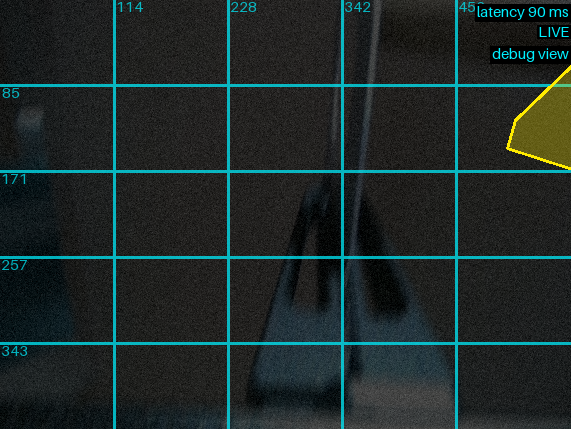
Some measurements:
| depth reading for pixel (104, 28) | 17.7 inches |
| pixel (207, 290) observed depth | 14.8 inches |
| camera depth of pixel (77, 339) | 48.8 inches |
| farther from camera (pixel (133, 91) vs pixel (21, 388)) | pixel (21, 388) |
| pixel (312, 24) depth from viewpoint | 8.2 inches |
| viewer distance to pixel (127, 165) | 19.0 inches |
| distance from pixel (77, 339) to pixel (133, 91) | 43.3 inches |
